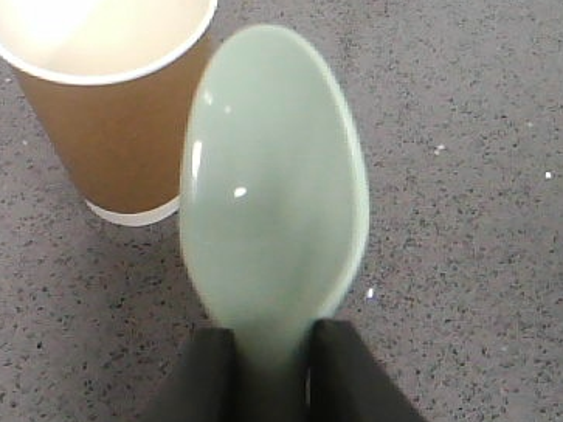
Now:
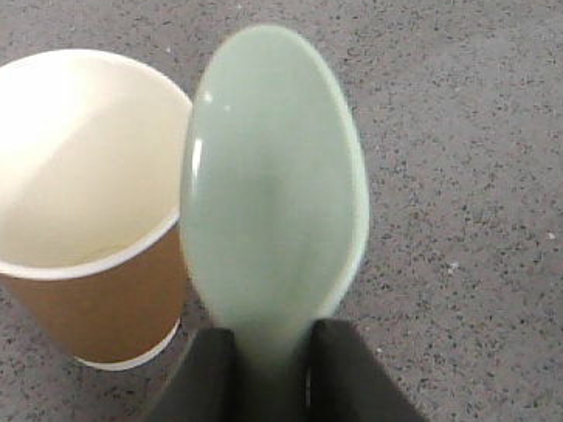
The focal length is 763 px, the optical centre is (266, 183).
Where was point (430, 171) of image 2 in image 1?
[421, 69]
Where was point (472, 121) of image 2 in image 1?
[461, 28]
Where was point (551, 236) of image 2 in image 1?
[530, 124]
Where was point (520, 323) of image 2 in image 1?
[499, 195]
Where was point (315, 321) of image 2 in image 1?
on the gripper
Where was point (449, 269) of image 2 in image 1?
[436, 150]
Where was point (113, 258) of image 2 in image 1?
[140, 69]
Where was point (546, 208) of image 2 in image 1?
[527, 101]
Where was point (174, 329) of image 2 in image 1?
hidden
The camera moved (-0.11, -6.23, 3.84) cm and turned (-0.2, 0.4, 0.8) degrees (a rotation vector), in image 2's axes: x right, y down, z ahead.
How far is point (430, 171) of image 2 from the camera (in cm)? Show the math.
In image 1: (421, 69)
Lens distortion: small
Without the rotation = (421, 69) rotated by (0.2, -0.4, -0.8) degrees = (414, 64)
Parallax in y = 64 - 171 = -107 px
Pixels from centre = 64 - 183 = -119 px
Depth = (focal length · move down - pixels from centre · move ahead) / parallax = (763 · (-6.23) - (-119) · 3.84) / (-107) = (-4753.49 - (-456.96)) / (-107) = -4296.53 / (-107) = 40.2 cm
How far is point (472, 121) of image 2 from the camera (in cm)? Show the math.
In image 1: (461, 28)
Lens distortion: small
Without the rotation = (461, 28) rotated by (0.2, -0.4, -0.8) degrees = (453, 23)
Parallax in y = 23 - 121 = -98 px
Pixels from centre = 23 - 183 = -160 px
Depth = (focal length · move down - pixels from centre · move ahead) / parallax = (763 · (-6.23) - (-160) · 3.84) / (-98) = (-4753.49 - (-614.4)) / (-98) = -4139.09 / (-98) = 42.2 cm
